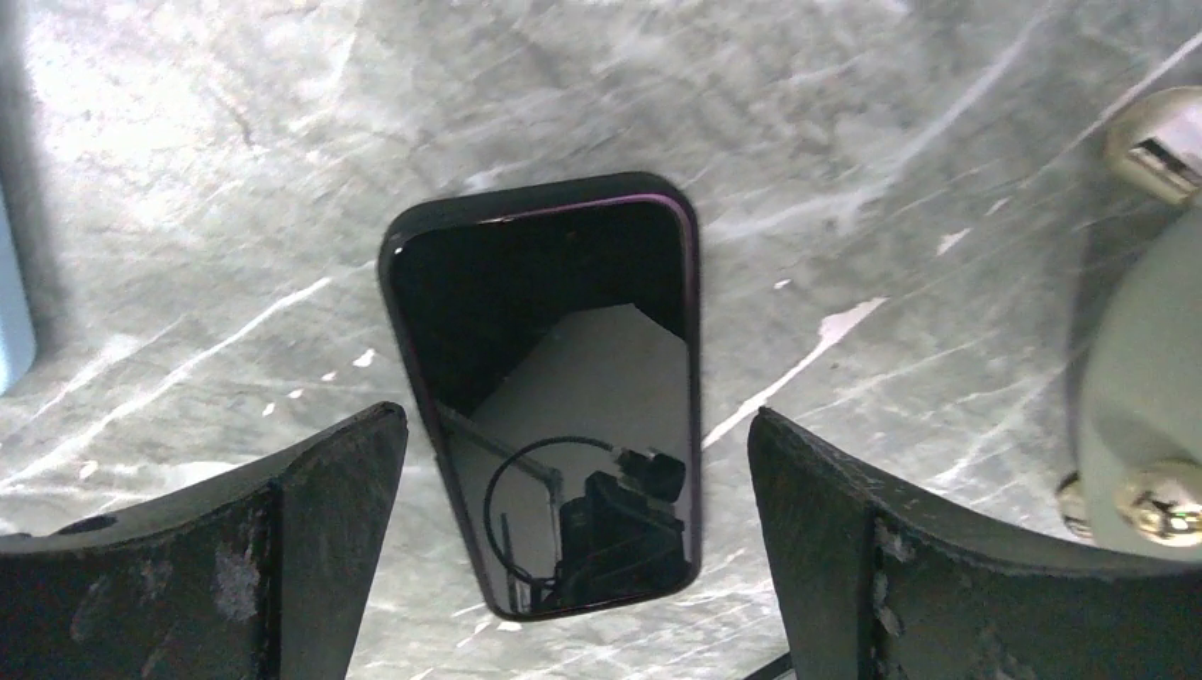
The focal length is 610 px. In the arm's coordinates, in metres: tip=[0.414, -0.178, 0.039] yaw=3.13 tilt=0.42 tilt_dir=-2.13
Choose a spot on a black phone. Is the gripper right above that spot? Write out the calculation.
Black phone: pixel (540, 282)
Going straight down, the gripper lands at: (564, 384)
Offset right in the image ≈ -0.005 m
Offset up in the image ≈ 0.030 m
Image right, in the arm's axes = (cos(yaw), sin(yaw)) = (cos(3.13), sin(3.13)) = (-1.000, 0.012)
Image up, in the arm's axes = (-sin(yaw), cos(yaw)) = (-0.012, -1.000)
Move = offset right × image right + offset up × image up = -0.005 × (-1.000, 0.012) + 0.030 × (-0.012, -1.000) = (0.005, -0.030) m
New position = tip + move = (0.414, -0.178) + (0.005, -0.030) = (0.419, -0.208) m
Distance to move = √(0.005² + (-0.030)²) = 0.030 m
Lined up (within 0.02 m)? 0.030 ≥ 0.02, so no
